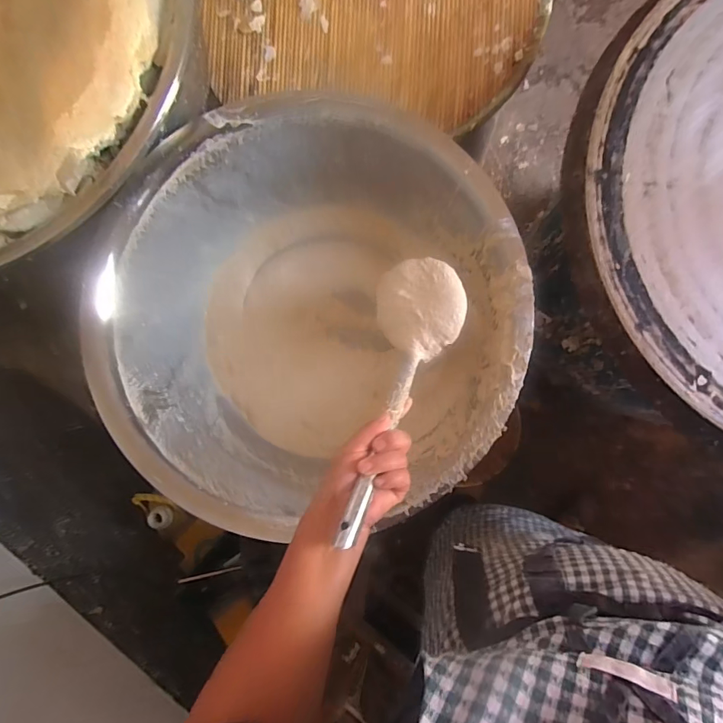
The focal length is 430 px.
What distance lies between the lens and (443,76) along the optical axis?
0.706 meters

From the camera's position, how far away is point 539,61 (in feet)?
3.994

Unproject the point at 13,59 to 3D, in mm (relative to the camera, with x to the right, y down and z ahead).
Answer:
(-396, -345, 529)

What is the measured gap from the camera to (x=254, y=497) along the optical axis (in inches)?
22.40

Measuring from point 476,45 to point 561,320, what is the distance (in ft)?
1.531

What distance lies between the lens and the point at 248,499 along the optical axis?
0.557 meters

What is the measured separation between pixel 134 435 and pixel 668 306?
645mm

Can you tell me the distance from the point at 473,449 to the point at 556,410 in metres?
0.743

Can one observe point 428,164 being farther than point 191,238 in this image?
No

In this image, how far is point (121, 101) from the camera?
0.524 meters

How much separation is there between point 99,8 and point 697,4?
26.55 inches

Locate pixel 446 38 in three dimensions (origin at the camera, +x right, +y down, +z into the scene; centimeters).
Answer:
(14.0, -52.3, 71.0)

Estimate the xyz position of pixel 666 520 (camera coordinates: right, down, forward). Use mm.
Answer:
(748, 389, 1010)

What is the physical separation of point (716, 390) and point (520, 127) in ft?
3.358

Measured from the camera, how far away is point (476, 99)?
27.23 inches

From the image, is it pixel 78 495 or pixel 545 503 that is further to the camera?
pixel 545 503

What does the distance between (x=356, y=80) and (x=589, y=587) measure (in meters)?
0.773

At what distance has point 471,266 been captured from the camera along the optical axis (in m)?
0.626

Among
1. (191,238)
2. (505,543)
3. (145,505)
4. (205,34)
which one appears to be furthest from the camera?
(145,505)

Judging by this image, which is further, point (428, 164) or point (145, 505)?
point (145, 505)

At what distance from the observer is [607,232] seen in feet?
1.550

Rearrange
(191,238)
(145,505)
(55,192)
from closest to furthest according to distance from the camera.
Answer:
1. (55,192)
2. (191,238)
3. (145,505)

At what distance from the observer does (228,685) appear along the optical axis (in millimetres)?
304
